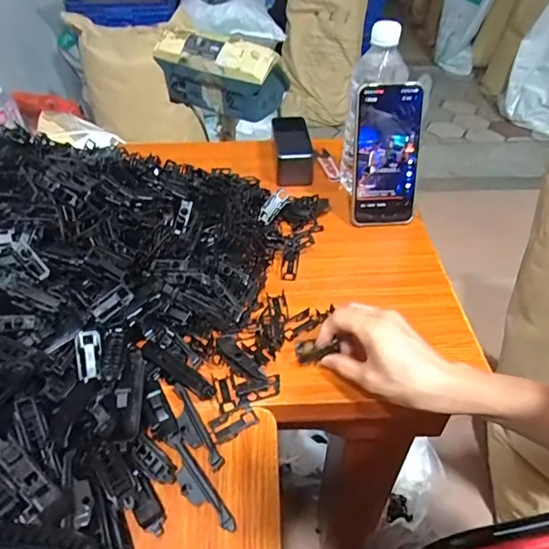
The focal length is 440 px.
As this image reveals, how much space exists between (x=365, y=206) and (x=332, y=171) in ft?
0.42

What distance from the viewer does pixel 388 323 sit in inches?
14.15

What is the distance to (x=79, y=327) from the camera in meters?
0.38

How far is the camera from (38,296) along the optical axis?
36.0cm

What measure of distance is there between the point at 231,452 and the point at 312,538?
0.59m

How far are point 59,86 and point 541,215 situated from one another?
209.8 centimetres

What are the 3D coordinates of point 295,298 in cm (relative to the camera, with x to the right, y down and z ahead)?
(2.3, 2.6, 48.2)

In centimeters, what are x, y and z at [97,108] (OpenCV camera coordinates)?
(-60.6, -56.8, 151.7)

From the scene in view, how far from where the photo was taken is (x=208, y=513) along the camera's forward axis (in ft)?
1.05

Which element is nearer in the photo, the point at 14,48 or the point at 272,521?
the point at 272,521

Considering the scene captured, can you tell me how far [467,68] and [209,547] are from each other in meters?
2.62

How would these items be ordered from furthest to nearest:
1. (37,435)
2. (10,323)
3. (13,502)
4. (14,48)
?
(14,48)
(10,323)
(37,435)
(13,502)

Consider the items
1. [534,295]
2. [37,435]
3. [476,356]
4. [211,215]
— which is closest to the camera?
[37,435]

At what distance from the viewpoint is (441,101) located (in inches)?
90.49

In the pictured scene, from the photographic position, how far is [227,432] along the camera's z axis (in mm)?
367

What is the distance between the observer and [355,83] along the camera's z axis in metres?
0.53

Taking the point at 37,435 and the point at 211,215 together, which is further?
the point at 211,215

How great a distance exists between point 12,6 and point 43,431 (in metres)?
2.06

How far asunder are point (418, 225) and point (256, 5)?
143.5 centimetres

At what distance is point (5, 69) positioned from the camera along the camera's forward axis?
183.0cm

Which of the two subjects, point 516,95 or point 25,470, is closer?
point 25,470

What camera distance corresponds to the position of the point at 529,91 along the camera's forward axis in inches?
79.15

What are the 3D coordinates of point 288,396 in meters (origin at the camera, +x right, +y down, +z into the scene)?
(0.013, 0.109, 0.396)
